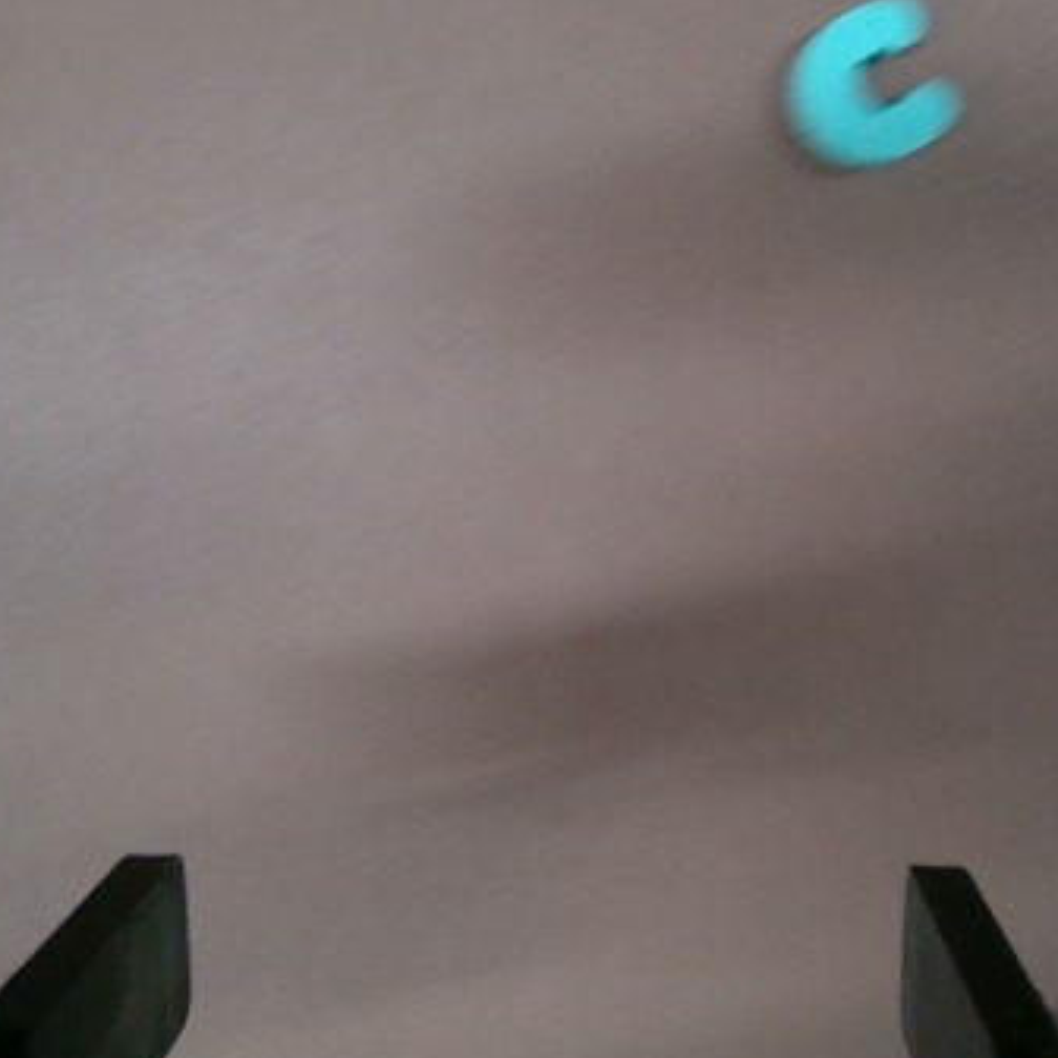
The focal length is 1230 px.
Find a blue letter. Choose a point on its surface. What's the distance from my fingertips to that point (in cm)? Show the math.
Where the fingertips would meet: at (547, 925), depth ~ 16.4 cm
Blue letter: at (854, 127), depth ~ 20.1 cm
Ahead = object depth - fingertip depth = 20.1 - 16.4 = 3.7 cm
Right of the fingertips ~ 4.8 cm
Down from the fingertips ~ -11.8 cm
Straight-line distance = sqrt(ahead**2 + right**2 + down**2) = sqrt(3.7**2 + 4.8**2 + (-11.8)**2) = 13.3 cm
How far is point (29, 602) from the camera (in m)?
0.220
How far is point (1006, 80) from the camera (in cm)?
20.4
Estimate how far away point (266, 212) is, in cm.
21.0
